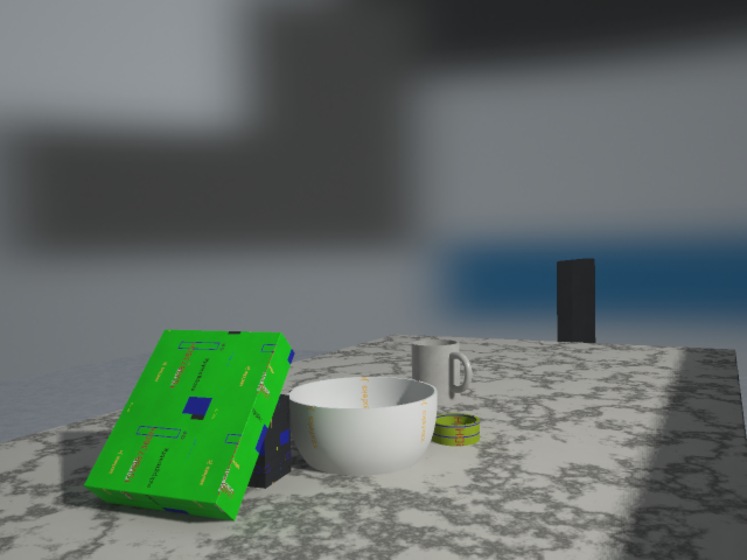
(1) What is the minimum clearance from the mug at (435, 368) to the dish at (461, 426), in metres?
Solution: 0.127
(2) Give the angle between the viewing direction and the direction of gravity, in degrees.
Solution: 88
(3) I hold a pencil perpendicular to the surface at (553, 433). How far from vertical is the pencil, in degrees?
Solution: 0
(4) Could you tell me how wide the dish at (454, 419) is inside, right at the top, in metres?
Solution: 0.049
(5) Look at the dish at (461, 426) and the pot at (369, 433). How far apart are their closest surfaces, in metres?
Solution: 0.015
